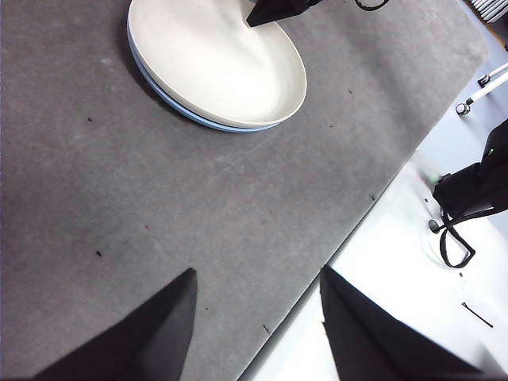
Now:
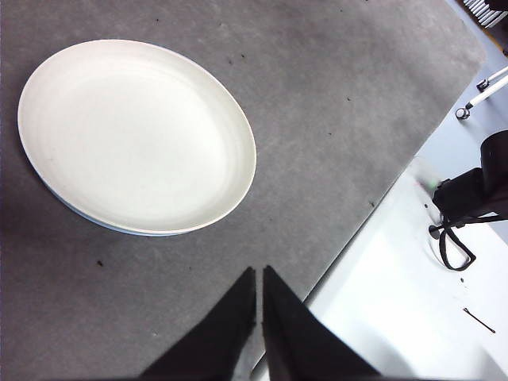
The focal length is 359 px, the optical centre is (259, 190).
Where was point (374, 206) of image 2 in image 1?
[374, 200]
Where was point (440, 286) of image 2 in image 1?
[439, 281]
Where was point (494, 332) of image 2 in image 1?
[492, 326]
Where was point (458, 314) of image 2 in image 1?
[457, 309]
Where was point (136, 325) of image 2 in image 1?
hidden
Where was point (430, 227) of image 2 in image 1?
[430, 222]
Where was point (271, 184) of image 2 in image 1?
[271, 176]
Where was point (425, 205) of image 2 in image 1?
[425, 200]
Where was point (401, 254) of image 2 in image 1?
[400, 248]
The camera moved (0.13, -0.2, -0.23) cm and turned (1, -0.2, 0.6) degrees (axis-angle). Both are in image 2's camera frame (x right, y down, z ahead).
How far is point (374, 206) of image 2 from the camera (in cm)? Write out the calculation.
In image 1: (374, 200)
Lens distortion: small
With the camera's turn undone = (374, 200) rotated by (-1, 0.2, -0.6) degrees = (376, 205)
Shift in x = 376 - 374 = 2 px, too small to triangulate
Estimated depth: about 45.6 cm
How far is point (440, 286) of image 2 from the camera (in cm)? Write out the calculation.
In image 1: (439, 281)
Lens distortion: small
With the camera's turn undone = (439, 281) rotated by (-1, 0.2, -0.6) degrees = (442, 286)
Shift in x = 442 - 440 = 2 px, too small to triangulate
Estimated depth: about 45.3 cm
